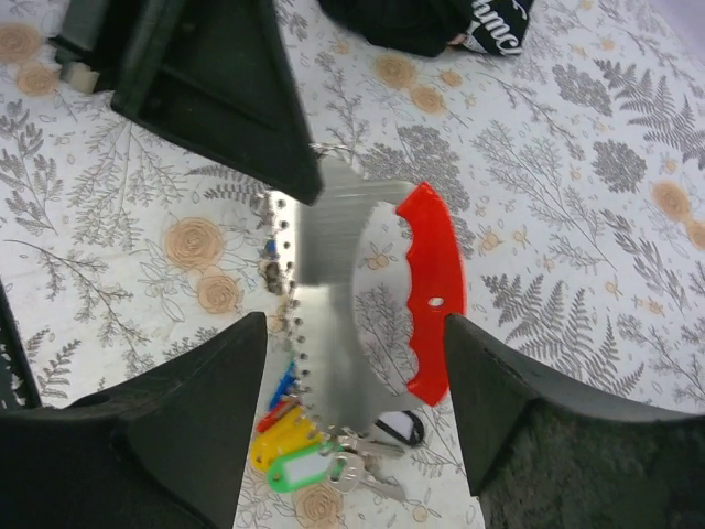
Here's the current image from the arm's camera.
Does the red curved handle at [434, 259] have to shift right to be in line with the gripper, which stays put?
(1) No
(2) Yes
Answer: 1
If the goal is to move the gripper toward the yellow tag, is the correct sideways direction left or right?
(1) right
(2) left
Answer: 2
Ignoring horizontal offset, is the red curved handle down or up from the yellow tag in the frame?
(1) down
(2) up
Answer: 2
